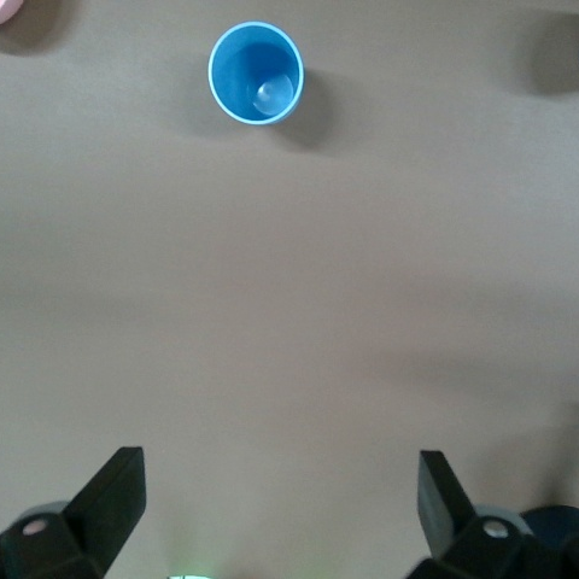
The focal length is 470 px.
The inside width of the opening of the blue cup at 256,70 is 71 millimeters.
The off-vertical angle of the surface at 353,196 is 90 deg.
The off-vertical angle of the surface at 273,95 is 86 deg.
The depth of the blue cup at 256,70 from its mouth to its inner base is 107 millimeters.
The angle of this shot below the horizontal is 74 deg.
